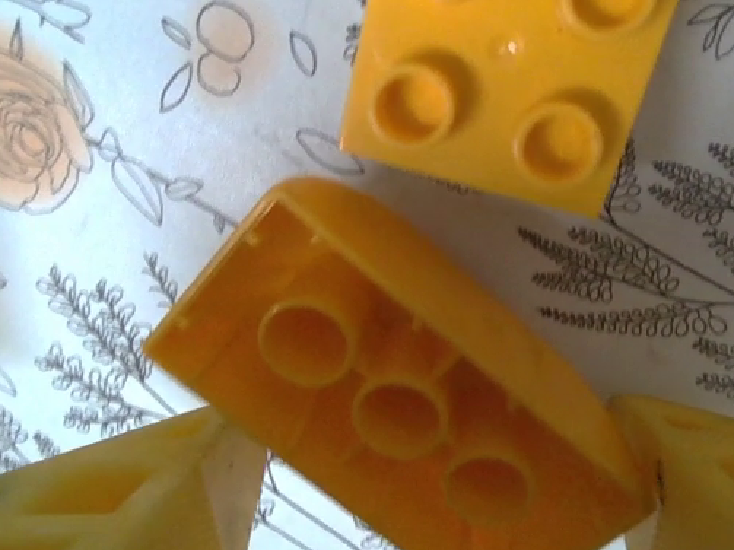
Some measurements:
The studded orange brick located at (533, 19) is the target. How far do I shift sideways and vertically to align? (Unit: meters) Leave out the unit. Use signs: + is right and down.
(+0.010, -0.064)
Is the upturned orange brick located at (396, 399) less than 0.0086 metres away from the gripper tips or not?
no
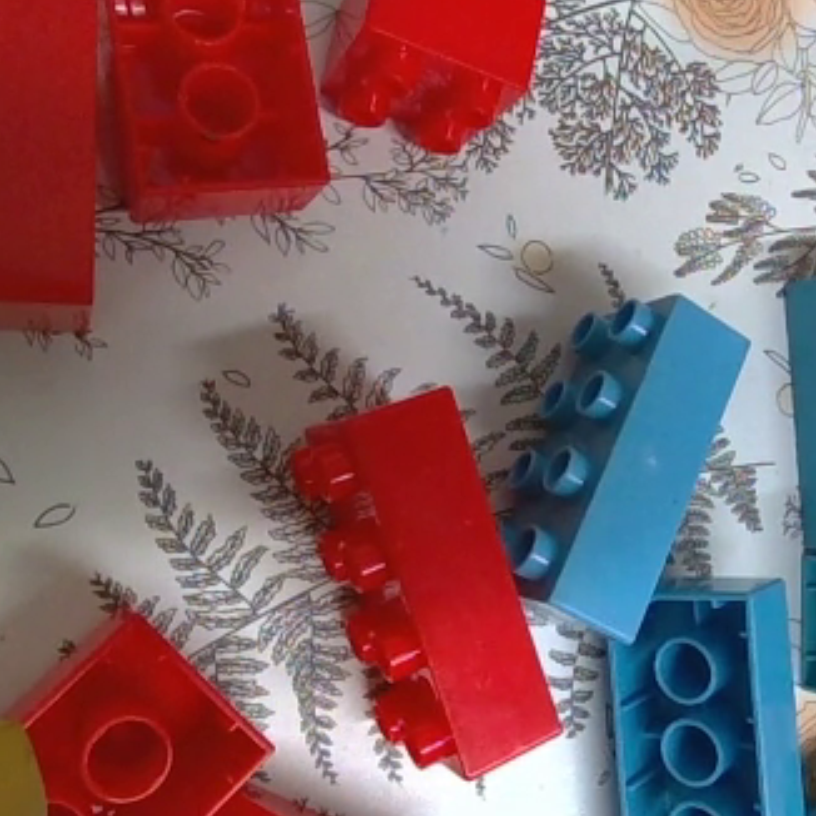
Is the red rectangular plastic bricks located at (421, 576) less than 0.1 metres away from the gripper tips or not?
yes
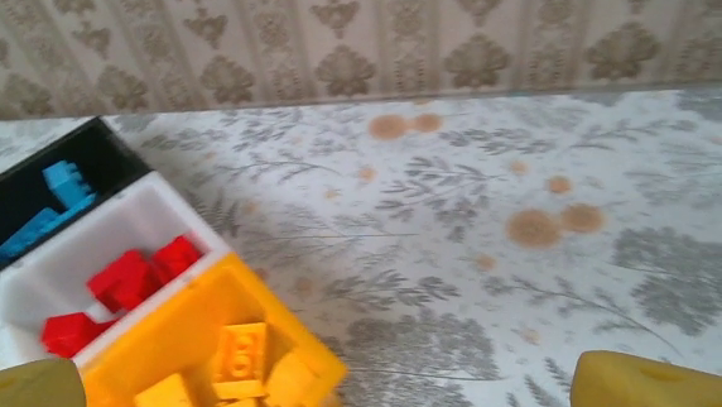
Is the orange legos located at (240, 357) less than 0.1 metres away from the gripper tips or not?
no
